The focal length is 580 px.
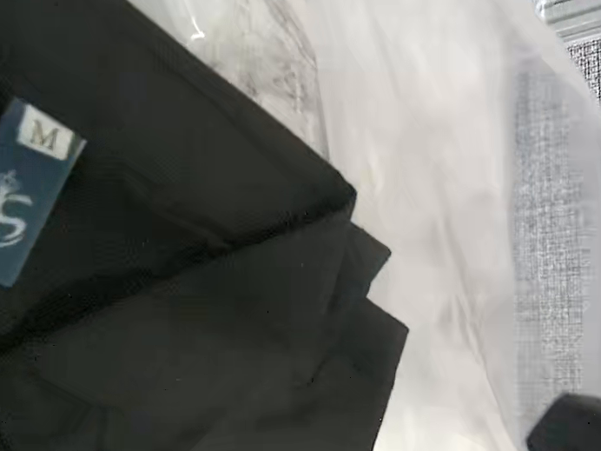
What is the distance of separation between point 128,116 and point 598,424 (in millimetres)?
140

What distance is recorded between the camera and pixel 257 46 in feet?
0.881

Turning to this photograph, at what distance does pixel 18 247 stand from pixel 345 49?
0.742 feet

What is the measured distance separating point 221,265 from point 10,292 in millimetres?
56

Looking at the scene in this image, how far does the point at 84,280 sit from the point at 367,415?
0.132m

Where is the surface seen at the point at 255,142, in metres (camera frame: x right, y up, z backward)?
(-0.013, 0.023, -0.195)

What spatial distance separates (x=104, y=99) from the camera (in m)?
0.168

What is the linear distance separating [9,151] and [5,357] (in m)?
0.046

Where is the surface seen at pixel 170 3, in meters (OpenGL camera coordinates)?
(-0.044, 0.072, -0.228)

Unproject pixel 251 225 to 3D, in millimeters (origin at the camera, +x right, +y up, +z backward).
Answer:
(-15, -1, -196)

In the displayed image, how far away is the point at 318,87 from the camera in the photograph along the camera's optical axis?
12.06 inches

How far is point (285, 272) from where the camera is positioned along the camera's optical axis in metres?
0.197

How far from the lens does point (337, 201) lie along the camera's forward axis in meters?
0.215

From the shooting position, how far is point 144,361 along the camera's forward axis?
16.3 centimetres

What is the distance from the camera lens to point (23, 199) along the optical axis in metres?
0.152

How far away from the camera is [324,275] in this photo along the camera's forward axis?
0.213m

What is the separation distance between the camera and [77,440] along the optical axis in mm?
148
